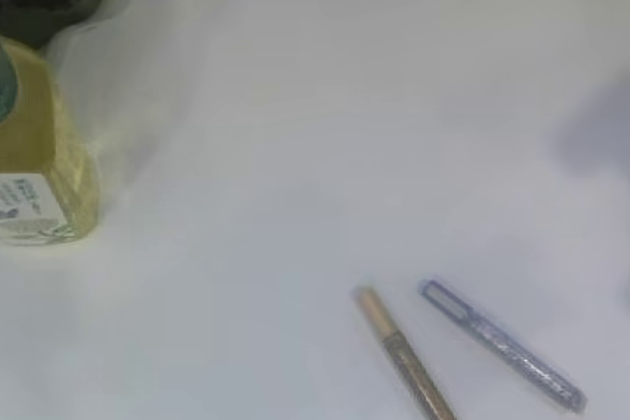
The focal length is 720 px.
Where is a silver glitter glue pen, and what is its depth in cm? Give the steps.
Location: (482, 328)
Opposite edges: (423, 282), (584, 408)
Size in pixels = √((584 − 423)² + (408 − 282)²) = 204 px
Actual size ≈ 13.2 cm
Depth = focal length × actual size / size in pixels = 720 × 13.2 / 204 = 46.6 cm
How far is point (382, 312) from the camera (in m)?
0.445
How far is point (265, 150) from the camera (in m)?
0.453
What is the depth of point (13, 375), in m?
0.407
